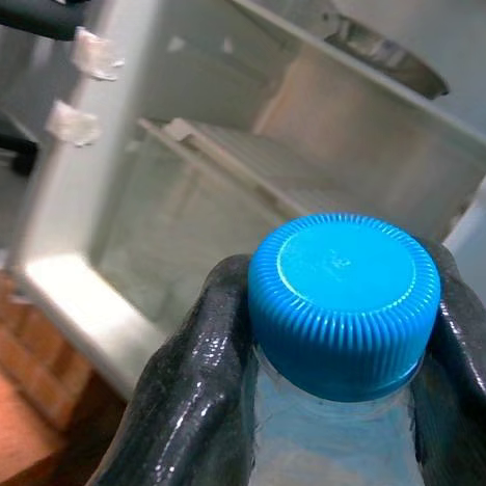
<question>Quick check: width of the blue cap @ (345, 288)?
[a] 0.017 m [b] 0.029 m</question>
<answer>b</answer>
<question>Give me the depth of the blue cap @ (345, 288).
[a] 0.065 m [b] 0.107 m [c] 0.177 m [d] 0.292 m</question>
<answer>a</answer>
